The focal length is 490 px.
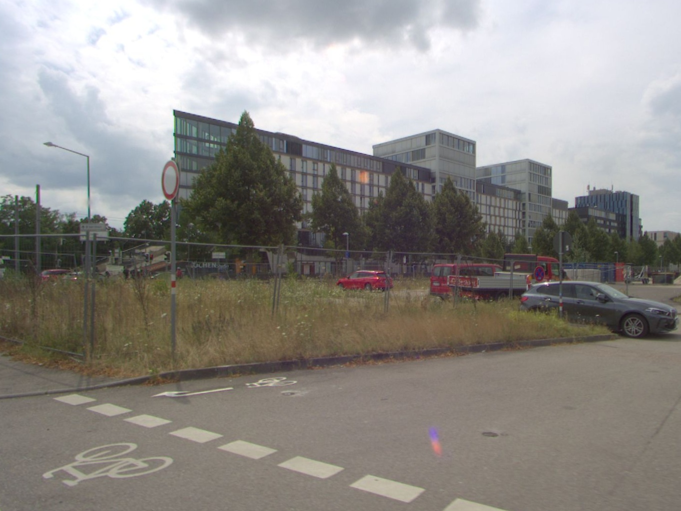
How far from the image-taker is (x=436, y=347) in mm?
9414

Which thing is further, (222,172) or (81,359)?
(222,172)

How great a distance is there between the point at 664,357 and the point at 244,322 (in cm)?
847

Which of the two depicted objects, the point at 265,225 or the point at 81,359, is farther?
the point at 265,225

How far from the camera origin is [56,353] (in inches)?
320

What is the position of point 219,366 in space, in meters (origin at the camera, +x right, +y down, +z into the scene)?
(-1.79, 1.59, 7.51)

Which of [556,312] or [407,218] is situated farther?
[407,218]

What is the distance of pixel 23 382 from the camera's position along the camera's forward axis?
6898mm

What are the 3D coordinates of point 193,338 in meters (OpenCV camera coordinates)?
(-2.56, 1.41, 8.92)

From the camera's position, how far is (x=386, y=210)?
184 ft

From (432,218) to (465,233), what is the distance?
7466mm

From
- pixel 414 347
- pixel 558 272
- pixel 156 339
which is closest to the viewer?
pixel 156 339

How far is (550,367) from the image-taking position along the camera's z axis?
8.28m

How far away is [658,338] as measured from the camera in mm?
12400

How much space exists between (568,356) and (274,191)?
34765mm

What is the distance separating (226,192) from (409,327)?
34660mm

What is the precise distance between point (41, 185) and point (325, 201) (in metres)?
25.5

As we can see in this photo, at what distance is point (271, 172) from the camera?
1699 inches

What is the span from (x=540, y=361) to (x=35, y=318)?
906cm

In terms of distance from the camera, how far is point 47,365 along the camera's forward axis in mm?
7784

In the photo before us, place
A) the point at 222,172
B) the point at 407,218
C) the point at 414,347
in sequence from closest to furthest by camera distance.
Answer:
1. the point at 414,347
2. the point at 222,172
3. the point at 407,218

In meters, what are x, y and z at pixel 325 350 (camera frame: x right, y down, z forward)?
(-0.24, 1.57, 8.43)

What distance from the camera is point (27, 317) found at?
9260 mm
